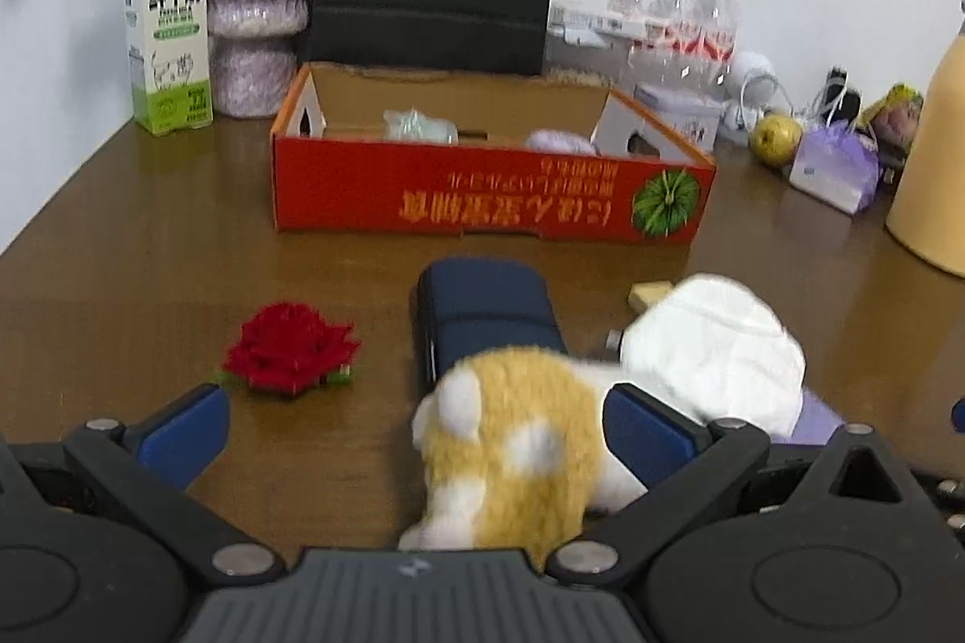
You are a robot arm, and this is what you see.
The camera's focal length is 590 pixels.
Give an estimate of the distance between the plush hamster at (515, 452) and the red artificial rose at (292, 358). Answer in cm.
About 11.8 cm.
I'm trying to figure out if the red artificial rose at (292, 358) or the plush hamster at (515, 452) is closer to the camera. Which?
The plush hamster.
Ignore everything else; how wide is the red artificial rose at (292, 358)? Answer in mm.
About 55 mm.
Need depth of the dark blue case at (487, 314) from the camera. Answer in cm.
About 28.8 cm.
